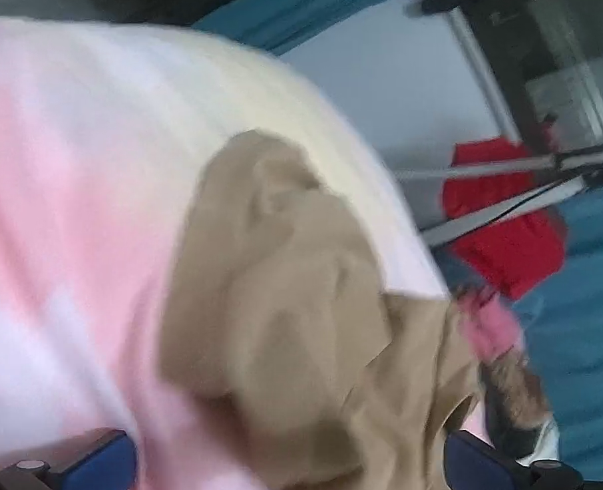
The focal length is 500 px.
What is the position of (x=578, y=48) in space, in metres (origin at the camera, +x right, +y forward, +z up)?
(0.922, 1.397, 0.693)

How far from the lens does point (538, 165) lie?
39.13 inches

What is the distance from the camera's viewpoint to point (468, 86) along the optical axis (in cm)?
143.9

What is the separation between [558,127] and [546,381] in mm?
863

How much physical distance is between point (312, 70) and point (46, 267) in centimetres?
154.8

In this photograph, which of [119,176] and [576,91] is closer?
[119,176]

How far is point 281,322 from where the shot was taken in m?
0.179

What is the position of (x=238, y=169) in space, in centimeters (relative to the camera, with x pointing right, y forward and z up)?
(-2.7, 21.4, 3.3)

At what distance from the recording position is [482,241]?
3.804 feet

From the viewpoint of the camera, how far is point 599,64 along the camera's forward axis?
138.4 centimetres

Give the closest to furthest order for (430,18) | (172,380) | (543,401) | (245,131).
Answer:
(172,380)
(245,131)
(543,401)
(430,18)

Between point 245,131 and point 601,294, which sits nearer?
point 245,131

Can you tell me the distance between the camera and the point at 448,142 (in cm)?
149.4

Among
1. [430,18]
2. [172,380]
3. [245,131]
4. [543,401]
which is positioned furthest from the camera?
[430,18]

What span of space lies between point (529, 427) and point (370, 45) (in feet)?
3.976

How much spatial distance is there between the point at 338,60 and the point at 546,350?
1163mm

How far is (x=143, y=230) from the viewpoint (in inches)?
6.66

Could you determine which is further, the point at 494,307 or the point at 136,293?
the point at 494,307

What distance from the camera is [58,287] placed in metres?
0.134

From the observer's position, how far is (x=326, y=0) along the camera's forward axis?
1381 millimetres

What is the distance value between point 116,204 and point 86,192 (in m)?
0.012

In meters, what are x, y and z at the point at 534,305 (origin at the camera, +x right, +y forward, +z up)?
(0.722, 1.415, -0.171)

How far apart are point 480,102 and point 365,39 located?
0.410 meters
